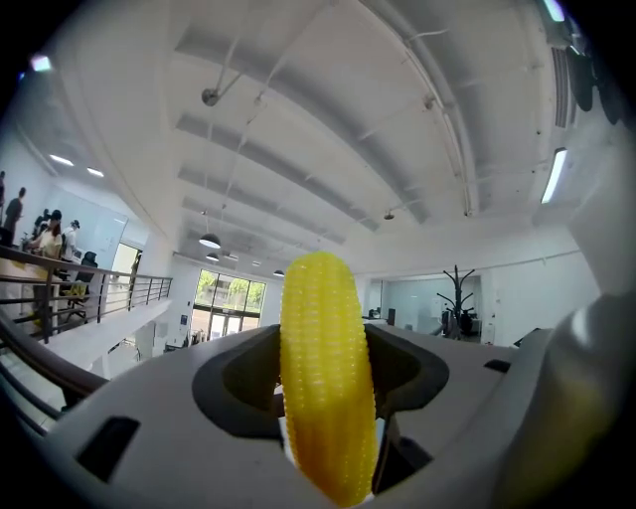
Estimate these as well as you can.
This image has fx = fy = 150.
* **point (438, 238) camera distance (meters):** 3.29
* **camera-to-point (390, 224) distance (meters):** 4.08
* **point (316, 122) distance from viewpoint (meters):** 1.60
* **point (437, 159) depth (from camera) (meters):** 1.85
* **far object point (388, 127) vs point (190, 161):** point (190, 161)
* **point (438, 238) to point (388, 127) straight line (meters):** 3.01
